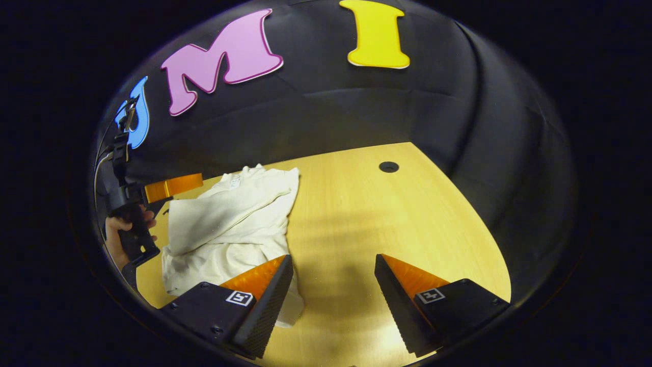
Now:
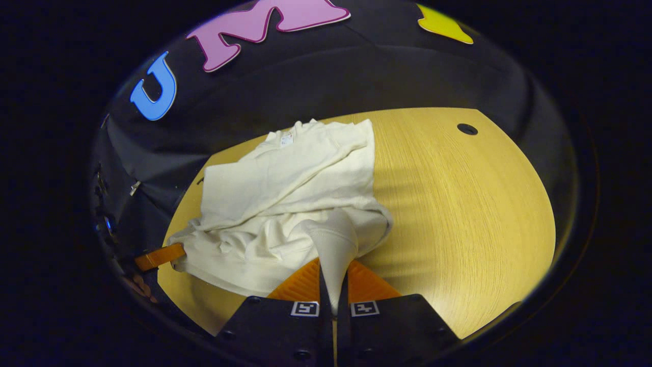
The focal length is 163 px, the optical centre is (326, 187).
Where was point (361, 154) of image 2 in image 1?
[283, 200]
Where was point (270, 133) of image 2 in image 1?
[224, 175]
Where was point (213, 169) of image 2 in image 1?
[176, 203]
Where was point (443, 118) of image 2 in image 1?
[368, 158]
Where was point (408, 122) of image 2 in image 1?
[334, 166]
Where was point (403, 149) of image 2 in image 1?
[320, 193]
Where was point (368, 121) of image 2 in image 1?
[295, 169]
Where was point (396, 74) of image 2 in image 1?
[324, 122]
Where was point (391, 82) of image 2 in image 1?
[321, 130]
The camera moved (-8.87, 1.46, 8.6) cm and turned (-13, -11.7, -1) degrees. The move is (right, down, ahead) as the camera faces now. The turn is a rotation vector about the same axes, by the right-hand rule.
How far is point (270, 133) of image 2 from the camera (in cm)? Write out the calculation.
In image 1: (224, 175)
Lens distortion: too large to triangulate
Depth by eye ~ 48.3 cm
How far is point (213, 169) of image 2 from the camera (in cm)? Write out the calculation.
In image 1: (176, 203)
Lens distortion: too large to triangulate
Depth by eye ~ 35.3 cm
